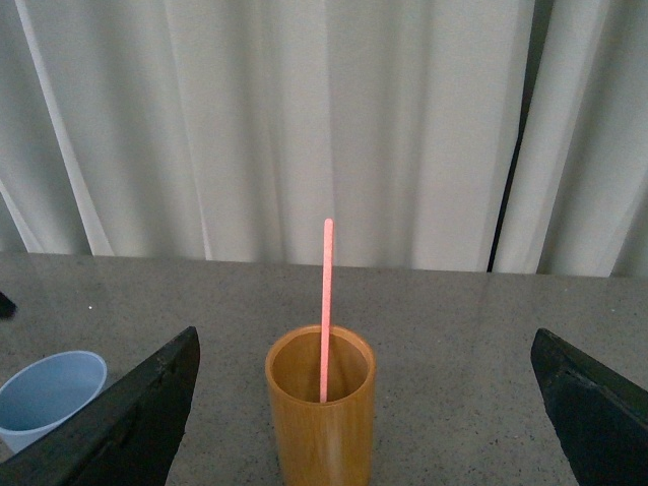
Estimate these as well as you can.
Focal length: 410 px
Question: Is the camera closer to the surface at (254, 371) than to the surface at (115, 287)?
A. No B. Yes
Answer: B

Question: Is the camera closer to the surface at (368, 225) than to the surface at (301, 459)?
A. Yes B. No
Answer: B

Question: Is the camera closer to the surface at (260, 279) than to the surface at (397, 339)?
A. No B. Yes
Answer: A

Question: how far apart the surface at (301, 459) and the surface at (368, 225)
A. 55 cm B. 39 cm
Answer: B

